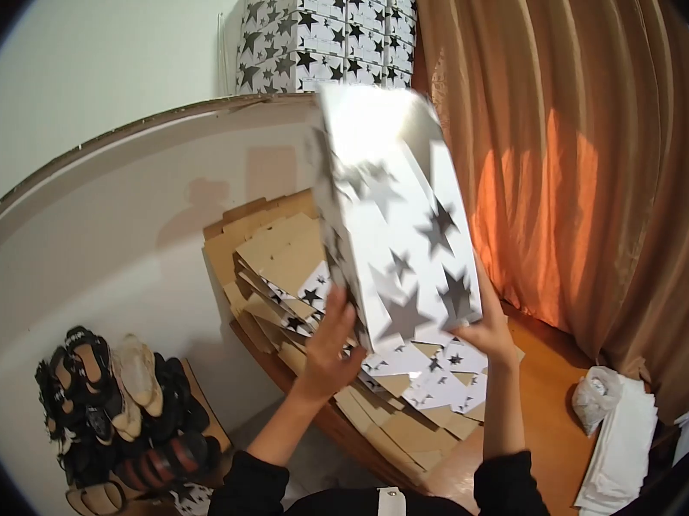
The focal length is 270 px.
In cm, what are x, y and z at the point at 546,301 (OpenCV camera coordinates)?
(69.0, 15.4, 70.5)

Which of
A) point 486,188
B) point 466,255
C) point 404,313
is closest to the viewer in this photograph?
point 404,313

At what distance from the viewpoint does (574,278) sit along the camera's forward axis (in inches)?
23.03

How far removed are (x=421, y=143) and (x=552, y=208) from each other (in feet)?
2.04

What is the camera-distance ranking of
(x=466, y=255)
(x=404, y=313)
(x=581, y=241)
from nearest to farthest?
1. (x=404, y=313)
2. (x=466, y=255)
3. (x=581, y=241)

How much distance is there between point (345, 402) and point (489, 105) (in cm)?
93.5

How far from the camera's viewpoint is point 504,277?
875mm

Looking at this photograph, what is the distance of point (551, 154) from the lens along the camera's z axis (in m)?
0.52

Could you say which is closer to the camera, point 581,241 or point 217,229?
point 581,241

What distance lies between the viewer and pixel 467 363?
63.1cm

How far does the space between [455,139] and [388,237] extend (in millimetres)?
639

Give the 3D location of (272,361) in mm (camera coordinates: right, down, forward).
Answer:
(-226, 325, 765)

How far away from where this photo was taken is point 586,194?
1.546 ft

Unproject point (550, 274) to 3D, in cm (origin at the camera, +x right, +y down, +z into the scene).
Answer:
(67.1, 5.6, 67.4)

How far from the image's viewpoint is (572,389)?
51.4 centimetres

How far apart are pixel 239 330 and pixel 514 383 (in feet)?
2.56

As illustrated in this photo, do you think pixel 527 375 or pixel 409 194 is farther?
pixel 527 375

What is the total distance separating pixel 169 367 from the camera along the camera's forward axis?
69.1 cm

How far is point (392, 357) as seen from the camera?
611mm

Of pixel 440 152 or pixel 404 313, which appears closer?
pixel 404 313

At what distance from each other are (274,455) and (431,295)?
0.31 metres

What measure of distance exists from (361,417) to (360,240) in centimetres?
54.6

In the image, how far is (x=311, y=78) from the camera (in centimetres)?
47.0
